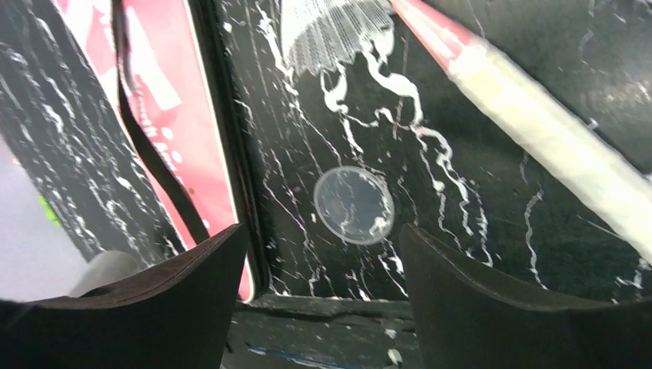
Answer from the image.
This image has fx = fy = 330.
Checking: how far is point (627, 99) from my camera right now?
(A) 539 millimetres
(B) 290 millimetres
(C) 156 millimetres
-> C
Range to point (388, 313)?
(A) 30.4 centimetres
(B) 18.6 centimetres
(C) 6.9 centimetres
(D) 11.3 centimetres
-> A
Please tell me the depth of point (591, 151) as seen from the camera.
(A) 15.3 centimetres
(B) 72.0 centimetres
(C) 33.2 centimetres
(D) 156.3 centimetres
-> A
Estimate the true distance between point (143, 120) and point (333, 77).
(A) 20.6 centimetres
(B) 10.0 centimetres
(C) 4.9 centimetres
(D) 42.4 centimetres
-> A
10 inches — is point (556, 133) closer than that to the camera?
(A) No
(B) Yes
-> B
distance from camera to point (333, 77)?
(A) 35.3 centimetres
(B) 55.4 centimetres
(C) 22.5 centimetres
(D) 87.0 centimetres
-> C
